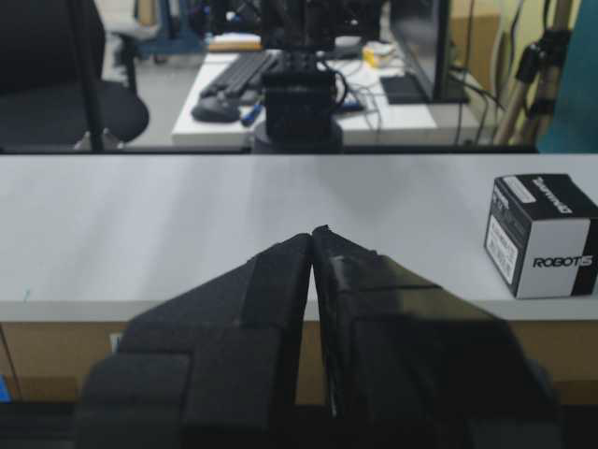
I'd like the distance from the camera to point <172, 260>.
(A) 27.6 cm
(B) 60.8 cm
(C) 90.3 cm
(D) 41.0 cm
(D) 41.0 cm
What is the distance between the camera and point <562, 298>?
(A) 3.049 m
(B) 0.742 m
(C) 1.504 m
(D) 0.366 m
(D) 0.366 m
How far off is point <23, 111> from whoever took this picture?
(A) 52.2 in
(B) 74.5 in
(A) 52.2 in
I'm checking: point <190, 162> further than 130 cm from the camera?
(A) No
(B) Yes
(A) No
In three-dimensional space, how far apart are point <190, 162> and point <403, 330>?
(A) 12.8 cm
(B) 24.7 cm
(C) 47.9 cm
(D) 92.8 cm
(C) 47.9 cm
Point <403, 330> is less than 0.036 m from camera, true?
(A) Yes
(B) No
(B) No
